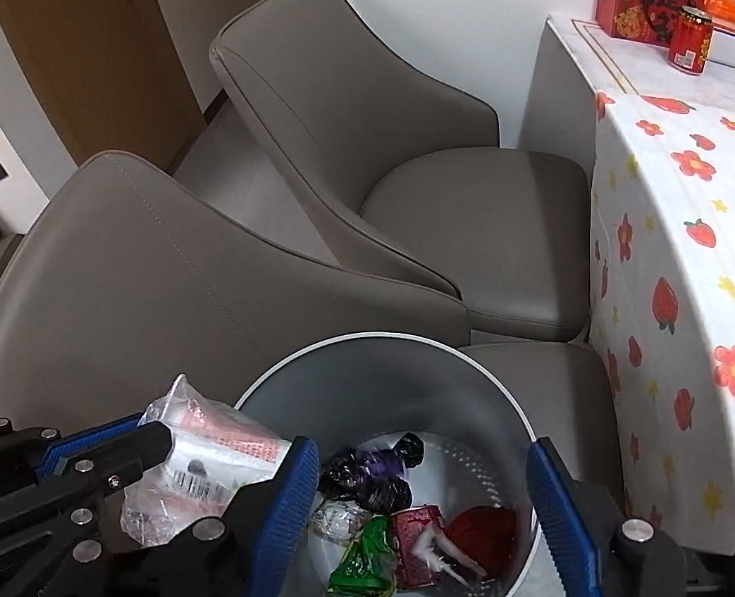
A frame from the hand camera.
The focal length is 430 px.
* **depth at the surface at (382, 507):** 441 millimetres
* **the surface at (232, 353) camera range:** 397 millimetres
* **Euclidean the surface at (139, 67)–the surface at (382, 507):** 2055 millimetres
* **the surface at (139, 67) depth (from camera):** 1593 millimetres
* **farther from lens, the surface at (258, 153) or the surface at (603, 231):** The surface at (258, 153)
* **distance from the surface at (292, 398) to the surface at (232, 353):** 97 millimetres
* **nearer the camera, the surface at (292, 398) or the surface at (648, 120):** The surface at (292, 398)
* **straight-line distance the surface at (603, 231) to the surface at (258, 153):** 1749 millimetres
